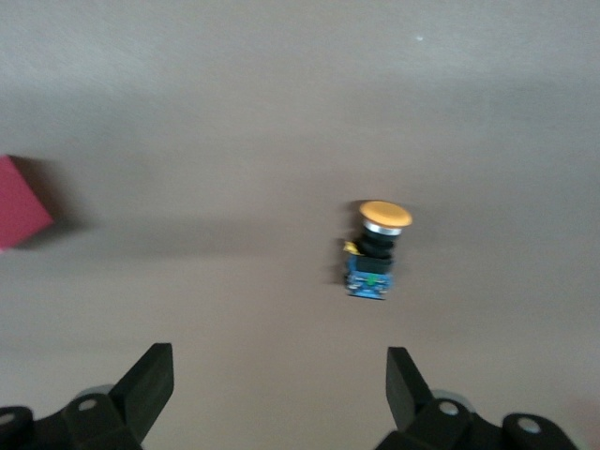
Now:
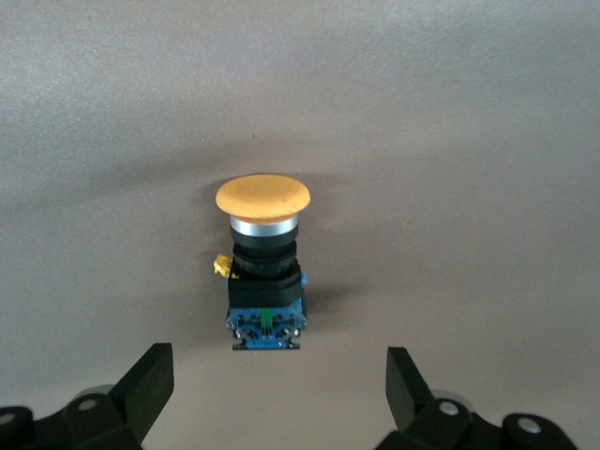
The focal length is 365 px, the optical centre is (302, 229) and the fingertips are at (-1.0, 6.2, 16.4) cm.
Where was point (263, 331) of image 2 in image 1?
[367, 286]
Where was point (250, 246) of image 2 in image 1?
[372, 237]
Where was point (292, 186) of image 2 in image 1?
[404, 212]
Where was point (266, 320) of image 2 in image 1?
[370, 280]
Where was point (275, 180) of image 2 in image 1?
[394, 207]
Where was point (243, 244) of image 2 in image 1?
[368, 235]
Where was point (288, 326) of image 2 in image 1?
[380, 286]
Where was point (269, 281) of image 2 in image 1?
[377, 258]
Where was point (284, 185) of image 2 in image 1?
[399, 211]
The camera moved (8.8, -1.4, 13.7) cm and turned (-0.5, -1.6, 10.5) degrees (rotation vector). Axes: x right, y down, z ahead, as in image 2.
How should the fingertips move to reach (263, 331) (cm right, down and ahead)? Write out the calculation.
Match in image 1: (367, 286)
Lens distortion: small
With the camera's turn undone = (367, 286) rotated by (0.5, 1.6, -10.5) degrees = (387, 269)
Disparity in x = 387 − 263 = 124 px
Pixels from centre = 387 − 302 = 85 px
Depth = (focal length × move right − pixels from centre × move ahead) / disparity = (365 × 8.8 − 85 × 13.7) / 124 = (3212 − 1164.5) / 124 = 2047.5 / 124 = 16.5 cm
Right of the camera = (x − centre x) × depth / focal length = (263 − 302) × 16.5 / 365 = -1.8 cm
Down from the camera = (y − centre y) × depth / focal length = (331 − 229) × 16.5 / 365 = 4.6 cm
Offset = (right, down, depth) − fingertips = (-1.8, 4.6, 16.5) − (-1.0, 6.2, 16.4) = (-0.8, -1.6, 0.1) cm
Between the fingers? maybe
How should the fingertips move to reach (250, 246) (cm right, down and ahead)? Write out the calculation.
Match in image 1: (372, 237)
Lens distortion: small
With the camera's turn undone = (372, 237) rotated by (0.5, 1.6, -10.5) degrees = (383, 220)
Disparity in x = 383 − 250 = 133 px
Pixels from centre = 383 − 302 = 81 px
Depth = (focal length × move right − pixels from centre × move ahead) / disparity = (365 × 8.8 − 81 × 13.7) / 133 = (3212 − 1109.7) / 133 = 2102.3 / 133 = 15.8 cm
Right of the camera = (x − centre x) × depth / focal length = (250 − 302) × 15.8 / 365 = -2.3 cm
Down from the camera = (y − centre y) × depth / focal length = (246 − 229) × 15.8 / 365 = 0.7 cm
Offset = (right, down, depth) − fingertips = (-2.3, 0.7, 15.8) − (-1.0, 6.2, 16.4) = (-1.3, -5.5, -0.6) cm
Between the fingers? no
